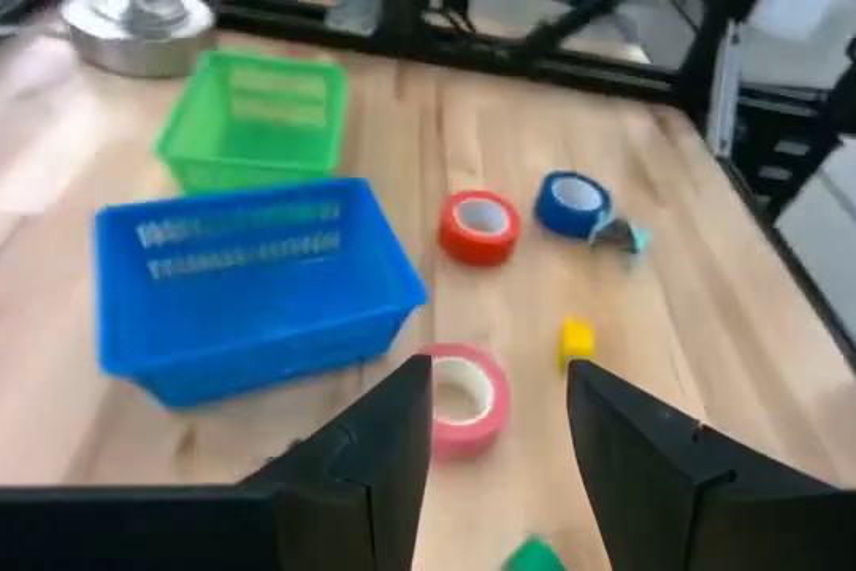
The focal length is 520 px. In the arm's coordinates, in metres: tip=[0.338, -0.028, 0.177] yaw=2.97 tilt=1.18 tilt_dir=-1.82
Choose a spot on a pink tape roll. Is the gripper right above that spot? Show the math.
Pink tape roll: pixel (466, 402)
Going straight down, the gripper lands: below the picture
Gap right in the picture ≈ 0.027 m
Gap up in the picture ≈ 0.110 m
Picture right, in the arm's axes = (cos(yaw), sin(yaw)) = (cos(2.97), sin(2.97)) = (-0.985, 0.171)
Picture up, in the arm's axes = (-sin(yaw), cos(yaw)) = (-0.171, -0.985)
Move = gap right × picture right + gap up × picture up = 0.027 × (-0.985, 0.171) + 0.110 × (-0.171, -0.985) = (-0.045, -0.104) m
Goal = tip + move = (0.338, -0.028) + (-0.045, -0.104) = (0.293, -0.132) m
Length of the move = √((-0.045)² + (-0.104)²) = 0.113 m
Lined up (within 0.02 m)? 0.113 ≥ 0.02, so no
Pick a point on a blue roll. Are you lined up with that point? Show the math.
Blue roll: pixel (573, 203)
Going straight down, the gripper lands: below the picture
Gap right in the picture ≈ 0.112 m
Gap up in the picture ≈ 0.292 m
Picture right, in the arm's axes = (cos(yaw), sin(yaw)) = (cos(2.97), sin(2.97)) = (-0.985, 0.171)
Picture up, in the arm's axes = (-sin(yaw), cos(yaw)) = (-0.171, -0.985)
Move = gap right × picture right + gap up × picture up = 0.112 × (-0.985, 0.171) + 0.292 × (-0.171, -0.985) = (-0.160, -0.268) m
Goal = tip + move = (0.338, -0.028) + (-0.160, -0.268) = (0.178, -0.296) m
Length of the move = √((-0.160)² + (-0.268)²) = 0.312 m
Lined up (within 0.02 m)? 0.312 ≥ 0.02, so no
